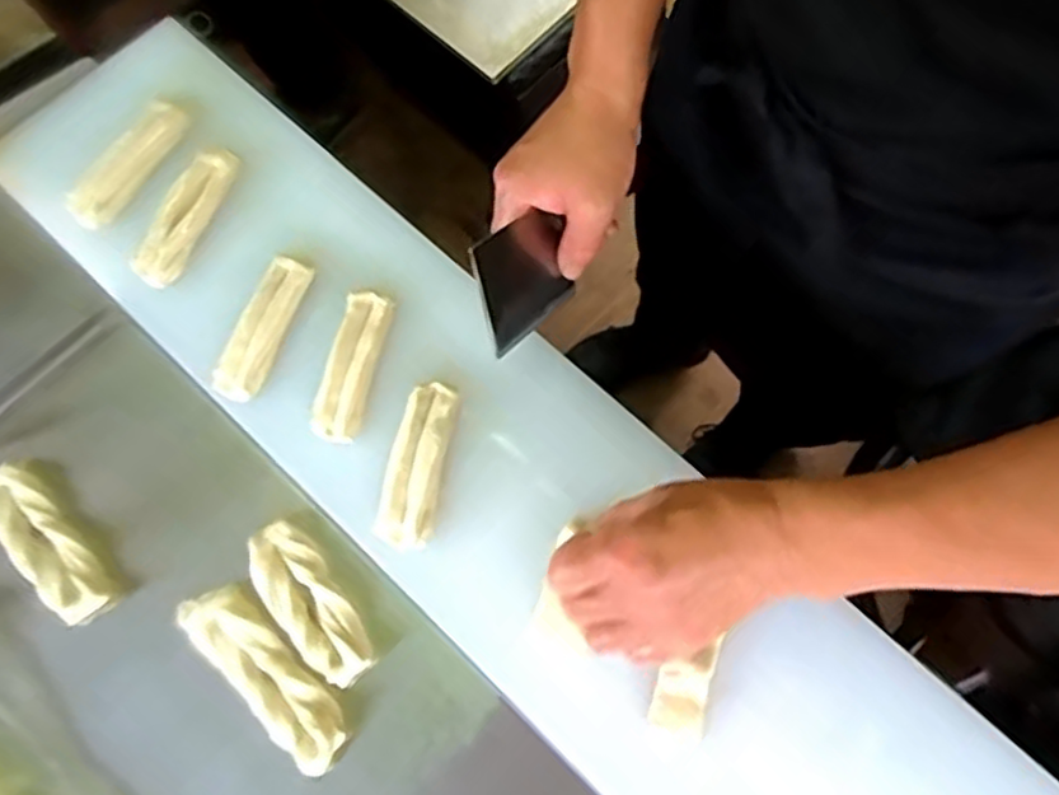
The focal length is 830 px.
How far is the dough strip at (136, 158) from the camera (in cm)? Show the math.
Edge pixels: (183, 106), (76, 222)
Physical size ≈ 11.8 cm
Apparent size = sqrt((183 - 76)^2 + (222 - 106)^2) = 158 px
Depth = focal length * physical size / apparent size = 830 * 11.8 / 158 = 62.0 cm
